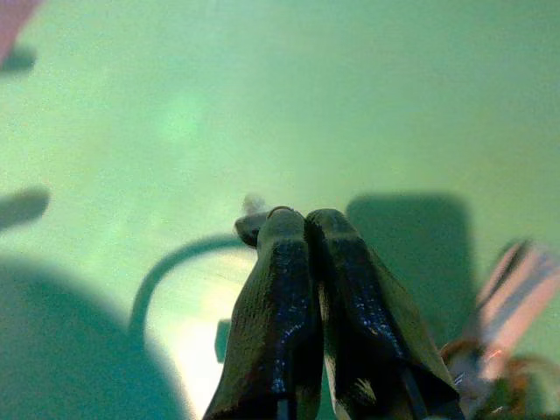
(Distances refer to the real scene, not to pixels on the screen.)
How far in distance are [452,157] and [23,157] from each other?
0.606 feet

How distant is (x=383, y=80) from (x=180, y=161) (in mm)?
99

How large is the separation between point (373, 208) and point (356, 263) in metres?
0.076

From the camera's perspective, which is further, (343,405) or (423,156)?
(423,156)

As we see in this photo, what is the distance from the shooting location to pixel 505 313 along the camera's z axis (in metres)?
0.123

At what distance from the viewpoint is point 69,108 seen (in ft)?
0.533

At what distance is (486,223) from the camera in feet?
0.447

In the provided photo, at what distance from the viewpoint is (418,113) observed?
155 mm

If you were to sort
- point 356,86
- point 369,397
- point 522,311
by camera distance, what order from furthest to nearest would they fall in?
point 356,86 > point 522,311 > point 369,397

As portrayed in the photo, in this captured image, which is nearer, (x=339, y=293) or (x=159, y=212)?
(x=339, y=293)

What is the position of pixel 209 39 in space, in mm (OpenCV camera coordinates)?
(-35, -83, 174)

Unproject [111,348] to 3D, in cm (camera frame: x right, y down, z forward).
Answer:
(-6.0, 5.0, 12.5)

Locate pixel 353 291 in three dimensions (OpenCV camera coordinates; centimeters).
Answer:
(1.3, 1.5, 6.4)

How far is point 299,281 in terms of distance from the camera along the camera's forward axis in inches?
2.62

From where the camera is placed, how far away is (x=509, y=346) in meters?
0.118

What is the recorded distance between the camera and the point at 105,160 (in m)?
0.152

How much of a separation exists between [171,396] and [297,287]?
8.4 cm

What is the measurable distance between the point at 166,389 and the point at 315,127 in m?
0.116

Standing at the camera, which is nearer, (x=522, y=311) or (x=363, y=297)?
(x=363, y=297)

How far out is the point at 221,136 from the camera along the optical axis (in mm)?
154

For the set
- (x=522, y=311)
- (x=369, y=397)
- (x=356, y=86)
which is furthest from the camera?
(x=356, y=86)

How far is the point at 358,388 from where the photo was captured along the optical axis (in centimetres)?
6.4

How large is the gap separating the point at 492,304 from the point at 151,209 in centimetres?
13.2
